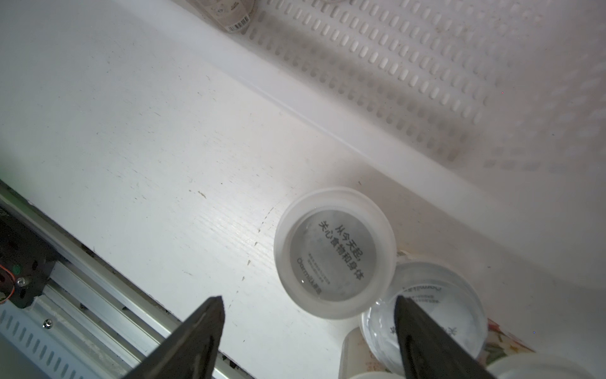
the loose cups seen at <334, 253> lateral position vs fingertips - 17 millimetres right.
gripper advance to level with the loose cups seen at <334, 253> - 33 millimetres.
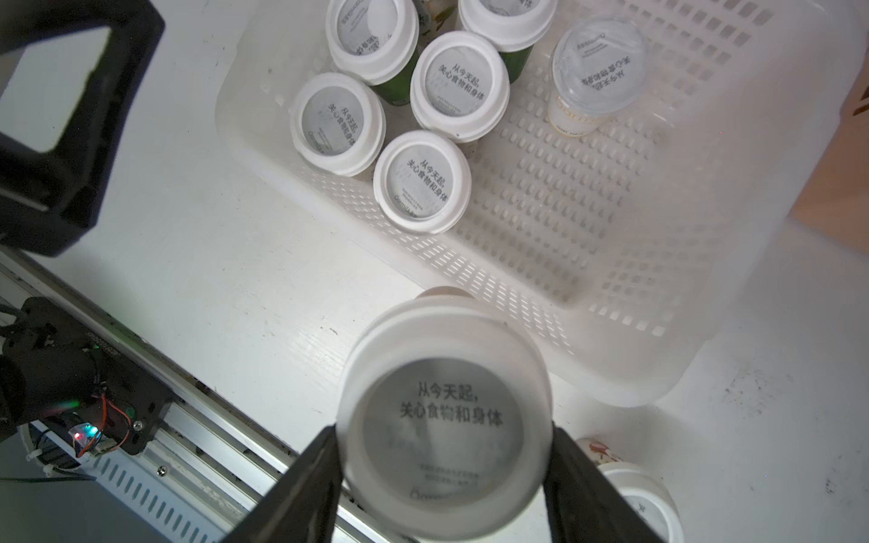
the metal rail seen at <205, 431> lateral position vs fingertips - 242 millimetres left.
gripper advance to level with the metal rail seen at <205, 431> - 148 millimetres.
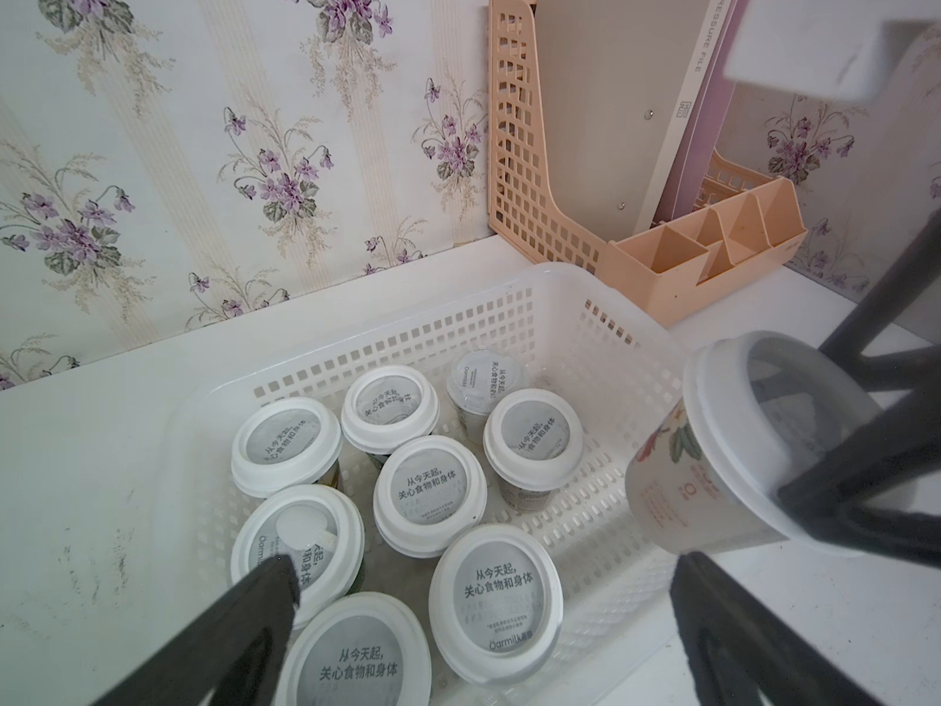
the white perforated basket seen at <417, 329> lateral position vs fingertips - 59 millimetres left.
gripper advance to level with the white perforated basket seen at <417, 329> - 248 millimetres.
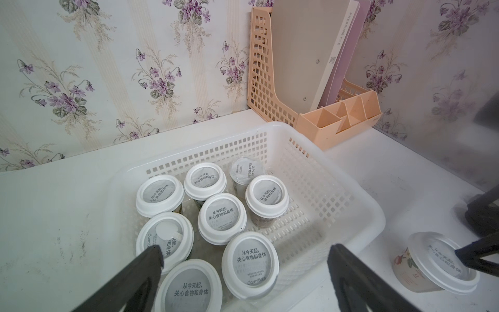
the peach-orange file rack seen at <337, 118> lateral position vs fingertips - 235 millimetres right.
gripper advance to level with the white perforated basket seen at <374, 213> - 130 millimetres.
